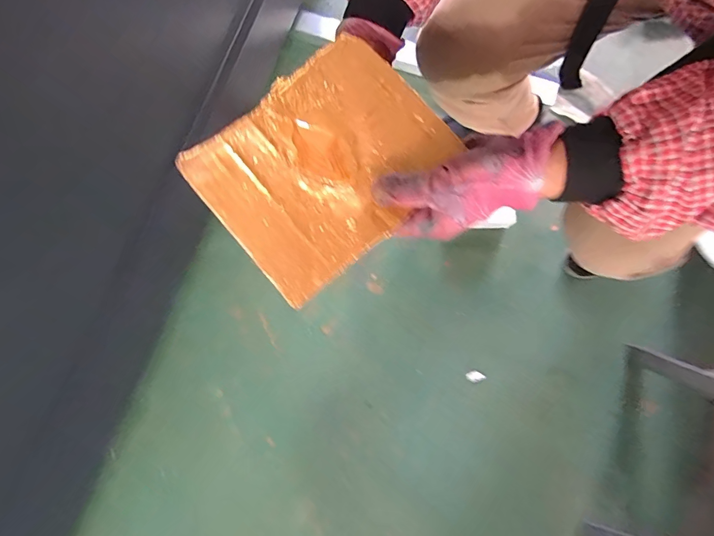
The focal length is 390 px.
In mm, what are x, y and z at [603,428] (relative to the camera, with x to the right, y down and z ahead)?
(410, 264, 653)

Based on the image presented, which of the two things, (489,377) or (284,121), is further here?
(489,377)

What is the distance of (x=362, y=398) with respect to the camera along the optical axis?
0.71 meters

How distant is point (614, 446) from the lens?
0.65 metres

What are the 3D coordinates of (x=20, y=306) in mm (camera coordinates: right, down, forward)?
(-419, 47, 512)

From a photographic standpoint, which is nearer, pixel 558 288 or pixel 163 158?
pixel 163 158

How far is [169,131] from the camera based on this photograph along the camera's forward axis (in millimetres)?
616

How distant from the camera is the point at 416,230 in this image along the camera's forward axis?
289mm

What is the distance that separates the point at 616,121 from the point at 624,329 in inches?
21.97

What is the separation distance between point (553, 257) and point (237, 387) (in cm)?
62.0

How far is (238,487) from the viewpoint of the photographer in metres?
0.68

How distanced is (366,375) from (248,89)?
0.58m

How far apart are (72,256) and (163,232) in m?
0.14

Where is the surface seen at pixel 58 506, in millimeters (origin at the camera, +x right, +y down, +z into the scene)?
(-443, 353, 626)

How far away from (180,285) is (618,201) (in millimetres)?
679

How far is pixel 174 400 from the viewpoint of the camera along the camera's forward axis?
694 mm

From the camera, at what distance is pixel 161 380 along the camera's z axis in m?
0.69

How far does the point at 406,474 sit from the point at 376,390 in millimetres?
140

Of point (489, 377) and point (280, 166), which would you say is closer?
point (280, 166)

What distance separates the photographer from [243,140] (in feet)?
0.98

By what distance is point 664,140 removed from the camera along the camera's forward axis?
0.749 feet
